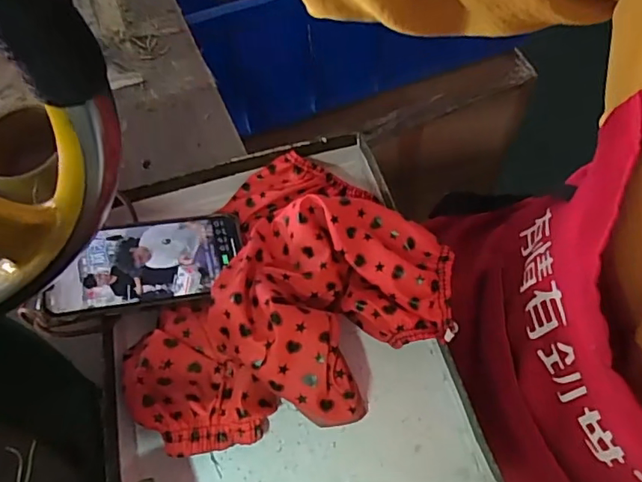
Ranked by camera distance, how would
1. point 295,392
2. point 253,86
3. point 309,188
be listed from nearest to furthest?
1. point 295,392
2. point 309,188
3. point 253,86

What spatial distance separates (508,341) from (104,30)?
51.7 cm

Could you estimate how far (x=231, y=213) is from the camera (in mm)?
449

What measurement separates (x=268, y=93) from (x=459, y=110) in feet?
1.03

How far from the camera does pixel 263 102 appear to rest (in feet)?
2.68

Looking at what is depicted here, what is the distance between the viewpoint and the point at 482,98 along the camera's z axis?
86.8 centimetres

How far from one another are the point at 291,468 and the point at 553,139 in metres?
0.93

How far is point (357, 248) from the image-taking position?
37.1 centimetres

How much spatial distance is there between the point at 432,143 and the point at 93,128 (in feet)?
2.44

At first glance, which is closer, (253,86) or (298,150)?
(298,150)

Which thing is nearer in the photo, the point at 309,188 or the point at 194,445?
the point at 194,445

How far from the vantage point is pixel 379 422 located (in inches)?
14.37

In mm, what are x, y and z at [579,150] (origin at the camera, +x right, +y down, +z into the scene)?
(531, -185, 1091)

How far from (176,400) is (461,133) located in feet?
2.36

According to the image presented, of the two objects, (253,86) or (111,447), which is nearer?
(111,447)

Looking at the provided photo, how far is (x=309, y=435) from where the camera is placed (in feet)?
1.20

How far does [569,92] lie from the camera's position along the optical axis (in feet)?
3.24

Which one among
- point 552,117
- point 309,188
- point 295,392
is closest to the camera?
point 295,392

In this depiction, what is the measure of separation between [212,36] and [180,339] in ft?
1.45

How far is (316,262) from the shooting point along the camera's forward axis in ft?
1.23

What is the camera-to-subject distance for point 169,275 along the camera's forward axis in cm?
39.9

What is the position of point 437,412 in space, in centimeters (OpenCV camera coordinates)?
(8.3, 12.2, 37.8)

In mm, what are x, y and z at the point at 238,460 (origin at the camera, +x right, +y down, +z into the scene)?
(-56, 149, 361)
